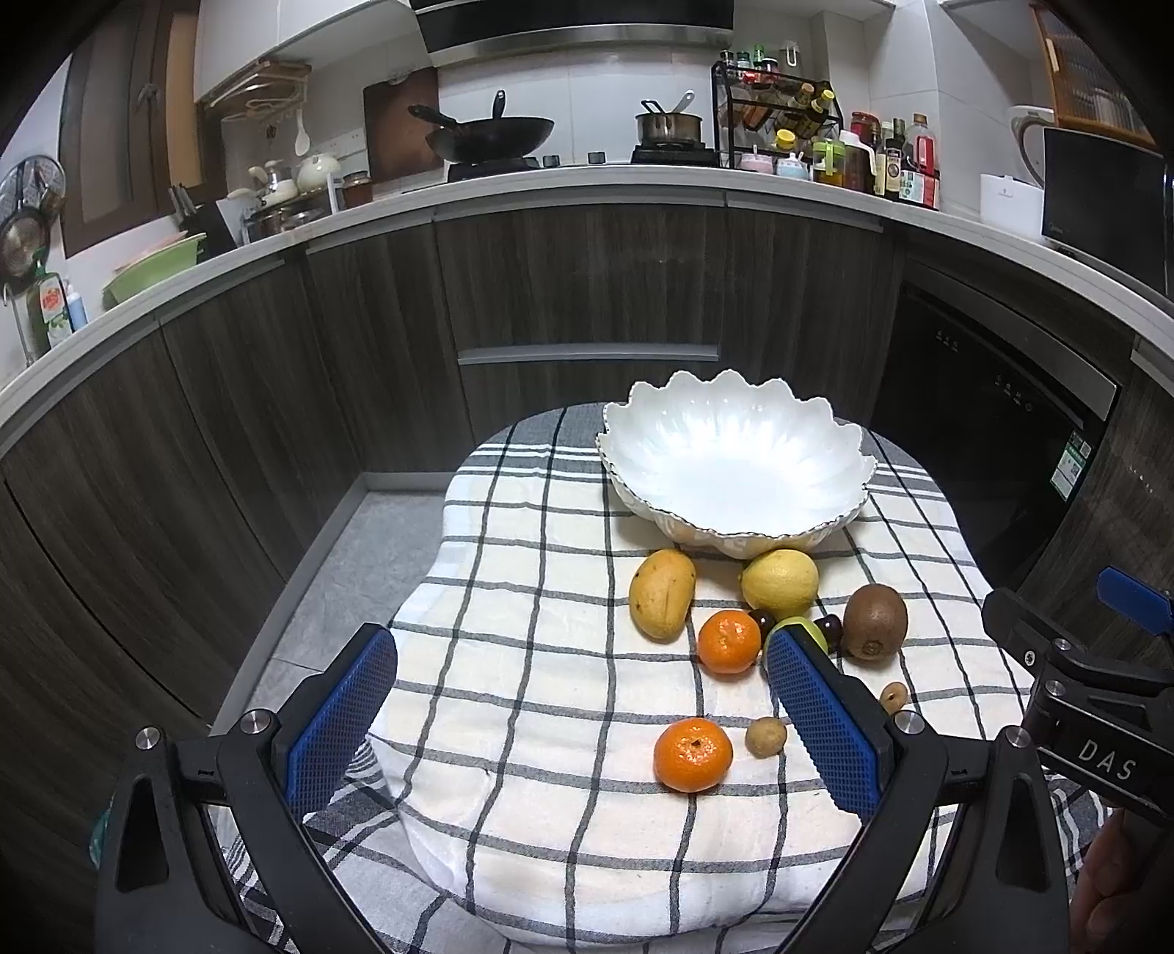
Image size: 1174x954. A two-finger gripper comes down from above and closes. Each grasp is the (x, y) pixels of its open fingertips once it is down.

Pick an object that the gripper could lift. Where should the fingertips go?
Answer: [[746, 704], [784, 775]]

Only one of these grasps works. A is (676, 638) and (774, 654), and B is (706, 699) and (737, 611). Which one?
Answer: B

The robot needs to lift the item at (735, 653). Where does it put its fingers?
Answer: [[693, 632], [751, 679]]

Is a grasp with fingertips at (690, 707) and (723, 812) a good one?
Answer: Yes

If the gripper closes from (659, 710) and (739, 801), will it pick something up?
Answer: Yes

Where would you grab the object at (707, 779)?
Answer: [[640, 741], [739, 781]]

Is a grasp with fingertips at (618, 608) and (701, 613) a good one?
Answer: Yes

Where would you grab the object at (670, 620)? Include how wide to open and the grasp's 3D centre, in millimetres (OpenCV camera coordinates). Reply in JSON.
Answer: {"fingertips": [[619, 588], [702, 610]], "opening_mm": 68, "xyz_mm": [61, 79, 345]}

